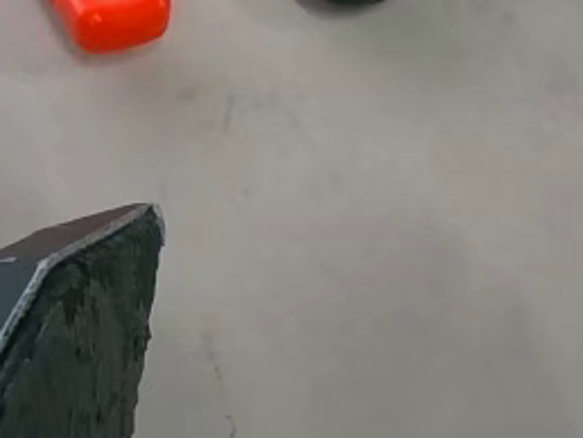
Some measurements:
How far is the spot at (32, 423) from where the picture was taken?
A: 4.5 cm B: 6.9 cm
B
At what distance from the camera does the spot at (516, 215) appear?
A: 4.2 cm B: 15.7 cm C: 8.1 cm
B
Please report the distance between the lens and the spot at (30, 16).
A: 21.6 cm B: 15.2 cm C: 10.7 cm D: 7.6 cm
B
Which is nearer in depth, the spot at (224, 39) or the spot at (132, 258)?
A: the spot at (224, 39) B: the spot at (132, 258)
B
